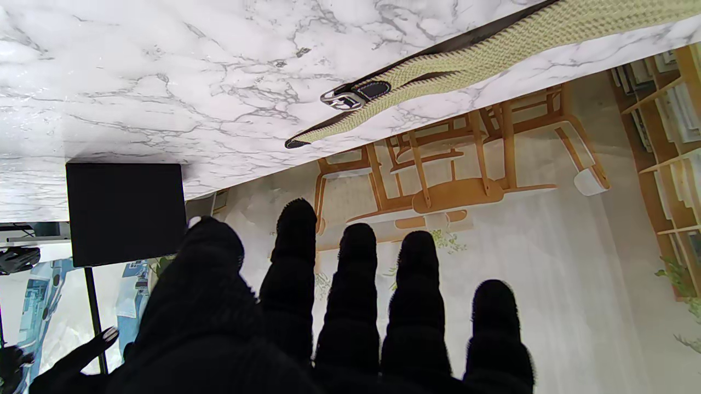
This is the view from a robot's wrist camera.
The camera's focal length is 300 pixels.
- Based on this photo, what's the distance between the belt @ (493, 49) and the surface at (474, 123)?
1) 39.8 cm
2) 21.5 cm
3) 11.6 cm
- 1)
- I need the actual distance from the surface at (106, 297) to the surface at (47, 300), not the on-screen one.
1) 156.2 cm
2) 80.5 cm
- 2)
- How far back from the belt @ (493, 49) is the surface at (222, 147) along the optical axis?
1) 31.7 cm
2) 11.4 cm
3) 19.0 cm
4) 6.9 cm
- 3)
